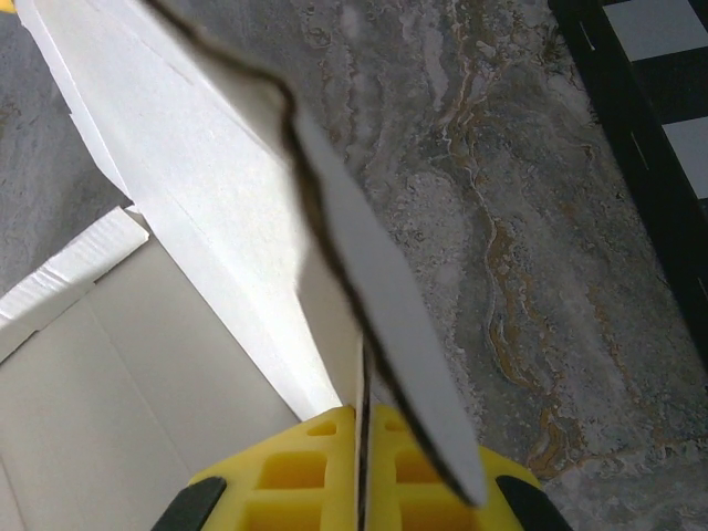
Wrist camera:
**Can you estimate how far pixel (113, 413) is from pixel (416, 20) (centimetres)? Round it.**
Roughly 31 centimetres

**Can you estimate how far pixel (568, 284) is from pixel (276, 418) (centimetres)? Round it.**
Roughly 16 centimetres

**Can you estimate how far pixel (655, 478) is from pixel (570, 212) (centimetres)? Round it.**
Roughly 13 centimetres

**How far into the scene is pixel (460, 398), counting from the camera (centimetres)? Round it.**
Roughly 20 centimetres

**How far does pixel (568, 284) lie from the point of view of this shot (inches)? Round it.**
Roughly 8 inches

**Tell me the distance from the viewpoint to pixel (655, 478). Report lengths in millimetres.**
Roughly 181 millimetres

